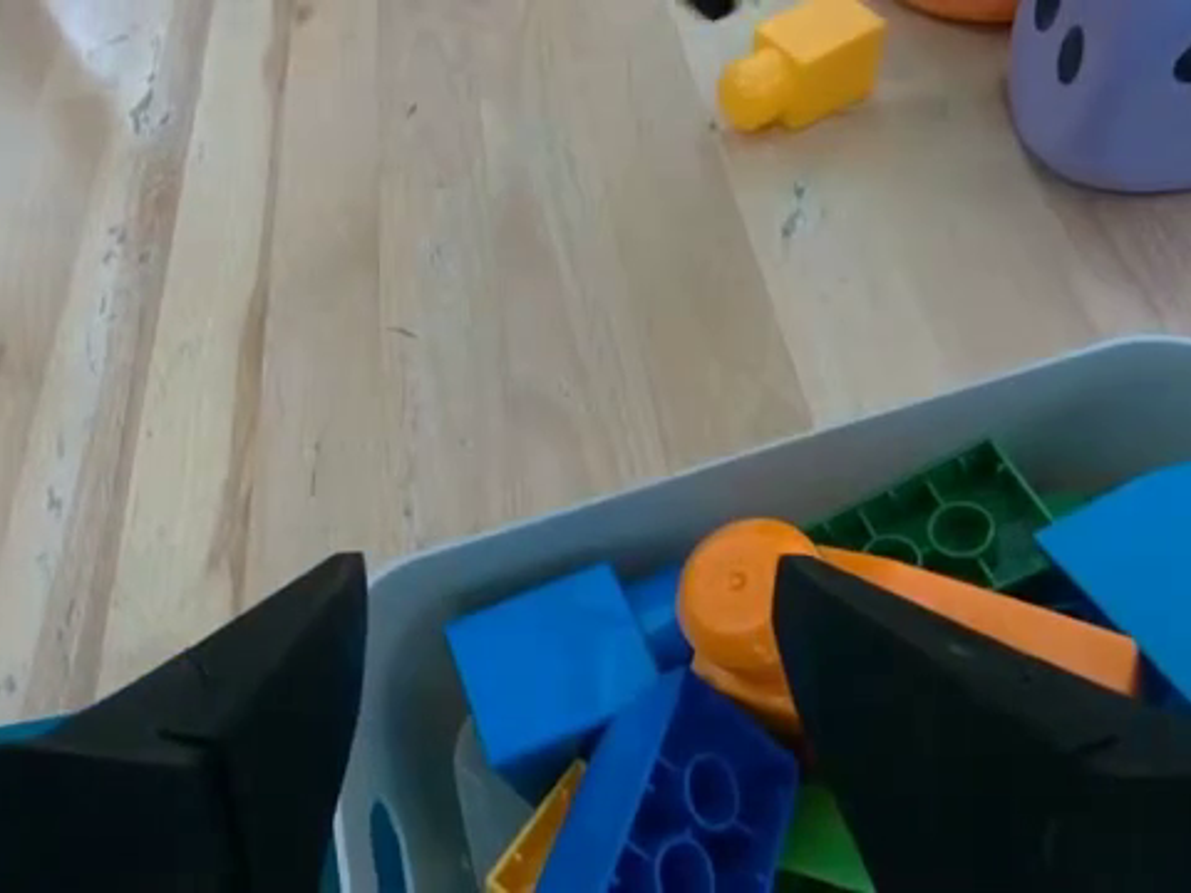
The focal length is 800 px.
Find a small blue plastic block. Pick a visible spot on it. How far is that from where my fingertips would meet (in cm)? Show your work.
Where the fingertips would meet: pixel (577, 588), depth ≈ 10.9 cm
Small blue plastic block: pixel (676, 827), depth ≈ 13.1 cm
Forward = object depth − fingertip depth = 13.1 − 10.9 = 2.2 cm
Right of the fingertips ≈ 1.8 cm
Down from the fingertips ≈ 4.3 cm
Total distance = √(forward² + right² + down²) = √(2.2² + 1.8² + 4.3²) = 5.2 cm
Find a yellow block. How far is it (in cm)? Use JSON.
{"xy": [527, 854], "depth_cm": 15.2}
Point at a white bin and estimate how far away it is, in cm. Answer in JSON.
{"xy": [1137, 405], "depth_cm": 16.8}
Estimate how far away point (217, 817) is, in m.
0.062
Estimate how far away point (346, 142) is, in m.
0.356
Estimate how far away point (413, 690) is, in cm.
17.9
